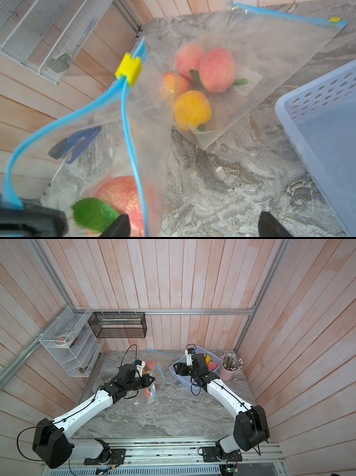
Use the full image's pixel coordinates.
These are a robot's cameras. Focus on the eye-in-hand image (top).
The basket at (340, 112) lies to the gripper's right.
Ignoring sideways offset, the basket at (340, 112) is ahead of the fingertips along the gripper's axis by 16.0cm.
